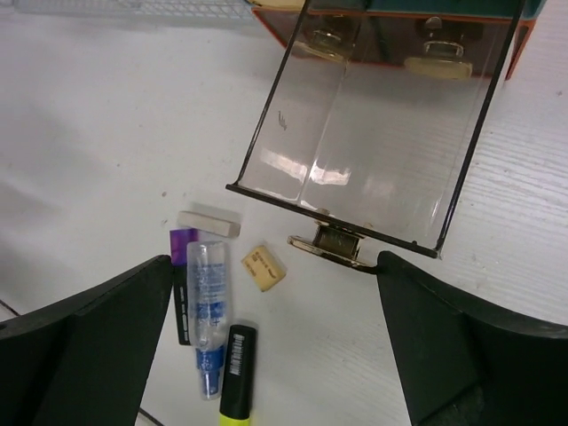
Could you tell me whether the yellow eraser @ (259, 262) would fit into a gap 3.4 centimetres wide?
yep

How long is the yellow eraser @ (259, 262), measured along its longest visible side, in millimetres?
Around 33 millimetres, longest side.

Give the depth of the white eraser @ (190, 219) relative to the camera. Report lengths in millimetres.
309 millimetres.

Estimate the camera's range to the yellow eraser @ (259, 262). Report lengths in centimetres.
I'd estimate 28.8 centimetres.

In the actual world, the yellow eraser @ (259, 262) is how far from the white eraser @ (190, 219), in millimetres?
About 75 millimetres.

